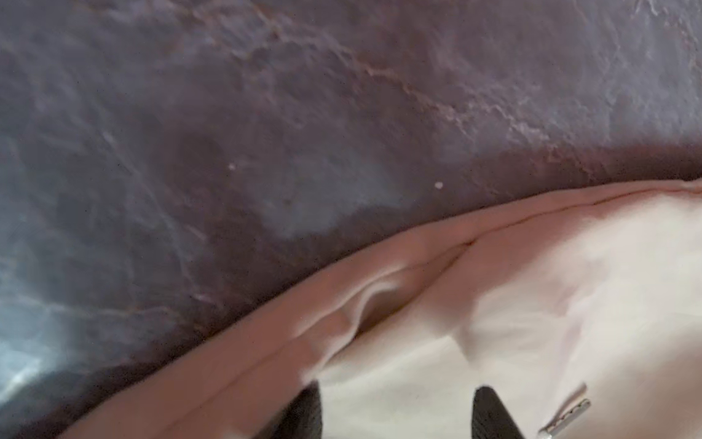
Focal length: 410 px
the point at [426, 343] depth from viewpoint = 10.5 centimetres.
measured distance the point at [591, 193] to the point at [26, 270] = 13.9 centimetres.
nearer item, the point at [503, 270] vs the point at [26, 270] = The point at [26, 270].
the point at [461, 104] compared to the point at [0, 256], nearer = The point at [0, 256].
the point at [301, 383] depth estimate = 9.4 centimetres.
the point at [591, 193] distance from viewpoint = 12.4 centimetres.
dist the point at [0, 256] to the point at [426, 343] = 8.5 centimetres.
